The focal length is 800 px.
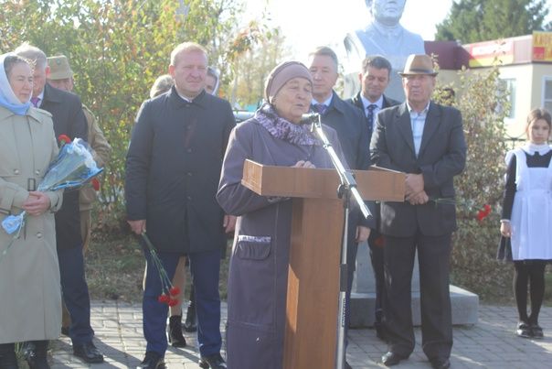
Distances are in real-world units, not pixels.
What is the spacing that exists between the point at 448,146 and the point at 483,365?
1706 mm

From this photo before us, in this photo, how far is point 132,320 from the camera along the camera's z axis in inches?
280

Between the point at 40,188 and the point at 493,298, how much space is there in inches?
217

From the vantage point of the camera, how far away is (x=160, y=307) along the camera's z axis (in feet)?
18.1

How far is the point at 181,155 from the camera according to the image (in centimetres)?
545

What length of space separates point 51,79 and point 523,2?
1738 inches

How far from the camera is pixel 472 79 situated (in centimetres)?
984

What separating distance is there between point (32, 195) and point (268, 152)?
163 cm

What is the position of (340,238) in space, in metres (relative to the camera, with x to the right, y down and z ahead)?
(0.30, 0.25, 3.72)

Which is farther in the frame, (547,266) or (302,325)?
(547,266)

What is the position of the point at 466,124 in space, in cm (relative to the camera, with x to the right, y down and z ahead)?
(223, -70, 941)

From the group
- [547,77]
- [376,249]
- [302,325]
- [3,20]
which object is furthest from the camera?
[547,77]

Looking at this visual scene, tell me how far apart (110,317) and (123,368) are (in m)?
1.59

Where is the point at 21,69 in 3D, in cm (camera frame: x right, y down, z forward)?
(-153, -69, 484)

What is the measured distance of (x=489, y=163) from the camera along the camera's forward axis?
9.38 meters

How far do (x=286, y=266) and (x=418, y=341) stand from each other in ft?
10.2

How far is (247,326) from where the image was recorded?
404 centimetres

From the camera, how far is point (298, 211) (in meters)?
3.79

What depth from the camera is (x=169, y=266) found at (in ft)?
18.3

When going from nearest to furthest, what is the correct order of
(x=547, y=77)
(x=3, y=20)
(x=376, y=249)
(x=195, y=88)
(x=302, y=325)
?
(x=302, y=325)
(x=195, y=88)
(x=376, y=249)
(x=3, y=20)
(x=547, y=77)

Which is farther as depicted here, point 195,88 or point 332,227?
point 195,88

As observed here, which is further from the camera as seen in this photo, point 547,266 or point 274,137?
point 547,266

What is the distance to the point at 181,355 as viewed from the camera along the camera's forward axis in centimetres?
599
